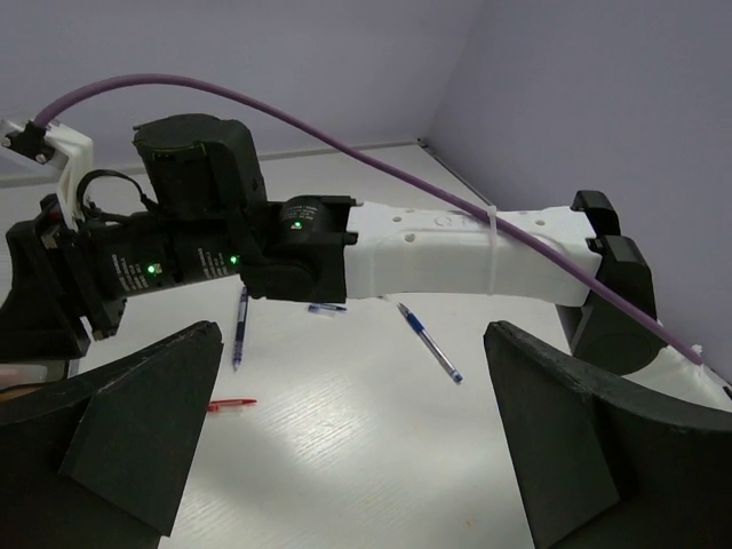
Prompt: Looking at this photo, what's the depth of the unsorted blue pens at [241, 326]?
[A] 849mm
[B] 516mm
[C] 314mm
Response: B

Prompt: How far off is the red pen at [232, 404] from whoever took this picture?
[A] 3063mm
[B] 453mm
[C] 1619mm
[D] 856mm
Response: B

Prompt: Compare the point at [70, 60] with the point at [669, 259]: which one is closer to the camera?
[A] the point at [70, 60]
[B] the point at [669, 259]
Response: A

Prompt: Determine whether the point at [558, 487] or the desk at [343, 435] is closer to the camera.
[A] the desk at [343, 435]
[B] the point at [558, 487]
Response: B

Prompt: is the camera less than 1100mm away from the point at [345, 94]
[A] Yes
[B] No
Response: A

Prompt: Which of the point at [711, 208] and the point at [400, 348] is the camera farther from?
[A] the point at [711, 208]
[B] the point at [400, 348]
Response: A

